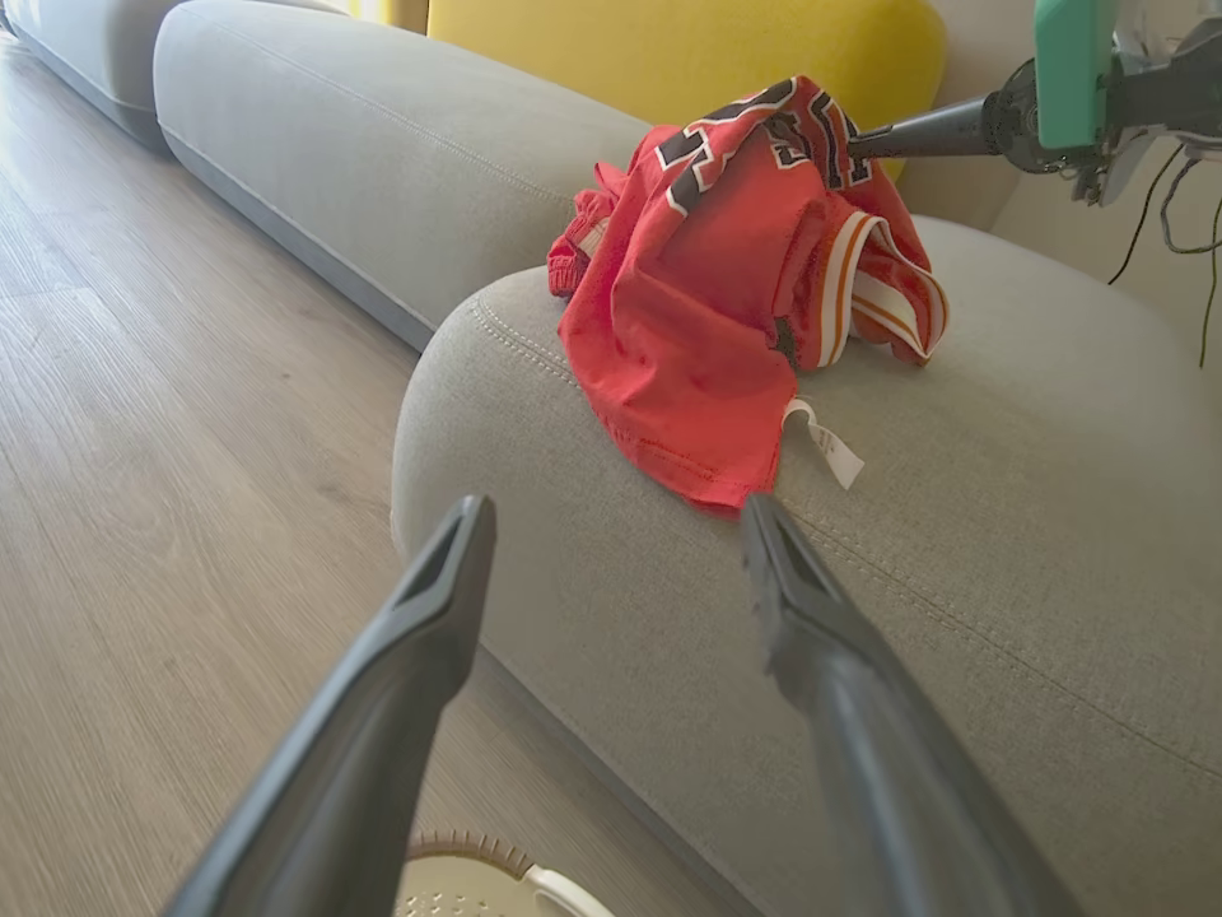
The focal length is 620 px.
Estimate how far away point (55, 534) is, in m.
0.574
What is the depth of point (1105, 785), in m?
0.260
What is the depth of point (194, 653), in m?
0.518
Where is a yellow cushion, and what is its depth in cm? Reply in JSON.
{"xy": [690, 38], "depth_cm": 110.1}
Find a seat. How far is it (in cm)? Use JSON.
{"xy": [970, 535], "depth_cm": 31.9}
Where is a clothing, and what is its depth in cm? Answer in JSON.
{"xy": [704, 307], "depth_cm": 33.6}
